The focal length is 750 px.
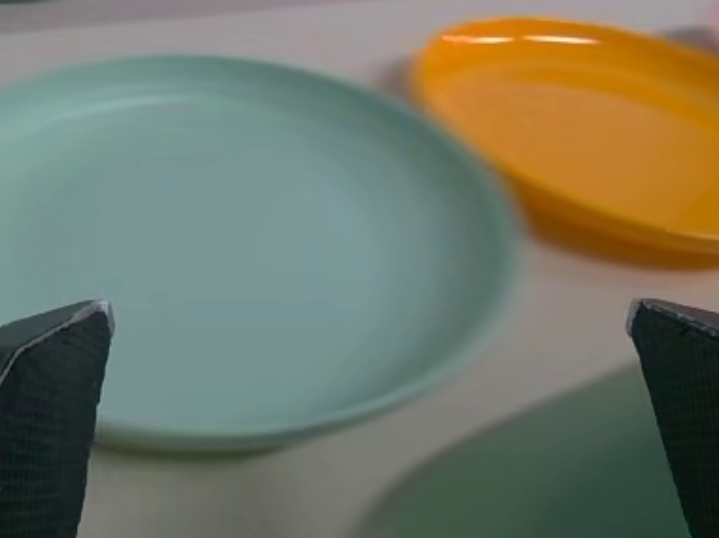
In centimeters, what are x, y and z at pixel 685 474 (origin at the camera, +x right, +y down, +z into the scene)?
(3.9, 2.5, 9.2)

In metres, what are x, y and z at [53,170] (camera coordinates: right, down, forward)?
(-0.109, -0.035, 0.257)

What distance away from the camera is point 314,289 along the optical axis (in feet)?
0.763

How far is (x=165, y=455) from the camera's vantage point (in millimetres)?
177

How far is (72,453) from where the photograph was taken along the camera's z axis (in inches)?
3.31

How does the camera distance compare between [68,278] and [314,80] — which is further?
[314,80]

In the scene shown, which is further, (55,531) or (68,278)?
(68,278)

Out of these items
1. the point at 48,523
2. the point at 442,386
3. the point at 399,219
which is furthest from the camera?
the point at 399,219

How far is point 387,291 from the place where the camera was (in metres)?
0.236

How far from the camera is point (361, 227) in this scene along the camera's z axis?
262mm

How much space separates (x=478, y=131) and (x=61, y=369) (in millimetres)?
277

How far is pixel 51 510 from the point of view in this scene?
7.8 centimetres

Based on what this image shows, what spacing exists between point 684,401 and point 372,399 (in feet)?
0.380

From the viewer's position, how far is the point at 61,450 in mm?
81

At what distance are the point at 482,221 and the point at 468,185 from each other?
19 mm

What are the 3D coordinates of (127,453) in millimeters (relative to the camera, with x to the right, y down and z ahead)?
(-56, 44, 175)

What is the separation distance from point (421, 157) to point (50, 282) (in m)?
0.143

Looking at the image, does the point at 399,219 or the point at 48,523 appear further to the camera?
the point at 399,219

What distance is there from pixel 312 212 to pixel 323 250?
2.1cm

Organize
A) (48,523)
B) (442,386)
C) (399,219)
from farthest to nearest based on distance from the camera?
(399,219), (442,386), (48,523)

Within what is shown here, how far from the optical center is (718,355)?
0.084m

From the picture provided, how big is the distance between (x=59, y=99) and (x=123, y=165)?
0.149ft

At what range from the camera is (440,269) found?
24.7cm
